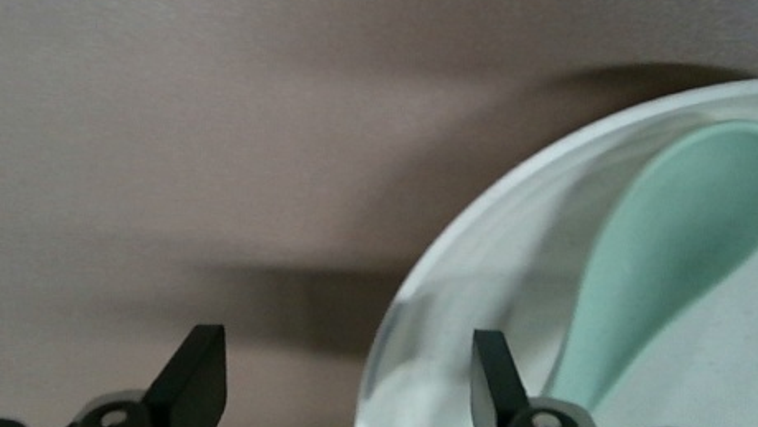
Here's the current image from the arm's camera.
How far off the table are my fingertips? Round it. 2 cm
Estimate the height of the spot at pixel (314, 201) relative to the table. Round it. 0 cm
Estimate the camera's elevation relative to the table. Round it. 16 cm
